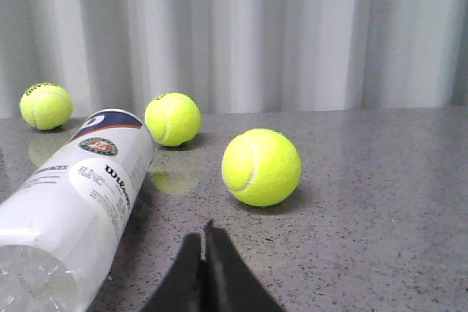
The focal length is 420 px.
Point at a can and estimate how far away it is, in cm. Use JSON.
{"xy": [86, 195], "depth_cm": 25.0}
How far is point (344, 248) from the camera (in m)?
0.298
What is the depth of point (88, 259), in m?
0.222
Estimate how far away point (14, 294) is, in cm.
22.0
